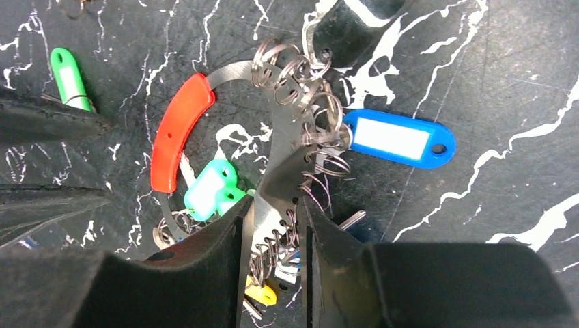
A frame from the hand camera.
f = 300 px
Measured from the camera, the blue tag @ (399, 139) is 128 mm away.
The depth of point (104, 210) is 236 mm.
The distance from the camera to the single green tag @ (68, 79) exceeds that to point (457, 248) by 151 mm.
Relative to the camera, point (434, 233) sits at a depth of 143 mm.
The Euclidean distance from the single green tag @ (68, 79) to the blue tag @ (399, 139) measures 200 mm.
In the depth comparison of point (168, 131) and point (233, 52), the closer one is point (233, 52).
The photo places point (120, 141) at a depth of 198 mm.
